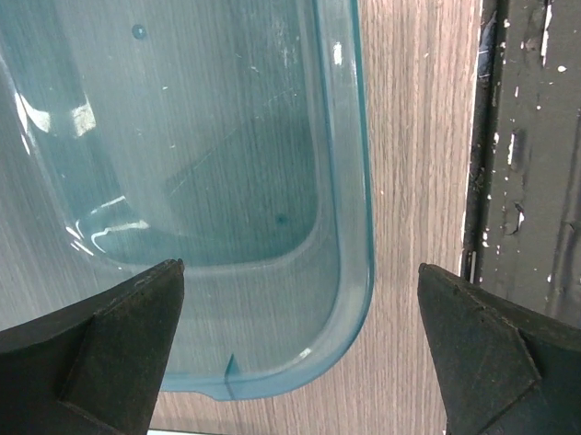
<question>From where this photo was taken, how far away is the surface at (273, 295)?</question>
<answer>Approximately 27.3 centimeters</answer>
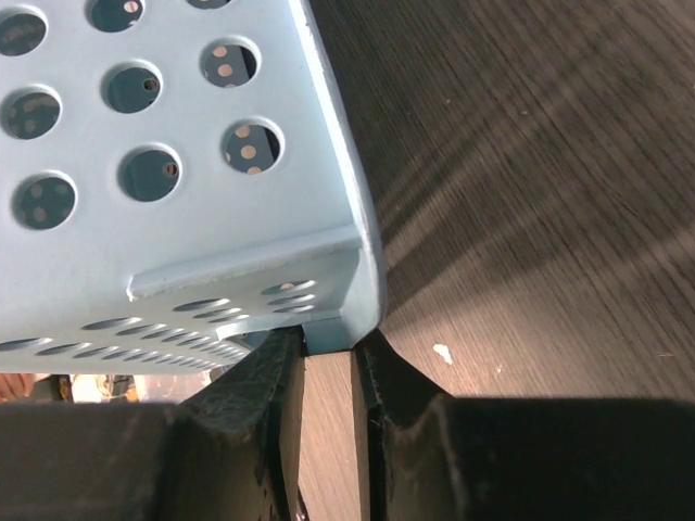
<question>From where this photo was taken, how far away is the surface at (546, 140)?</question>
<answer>Approximately 14.2 centimeters</answer>
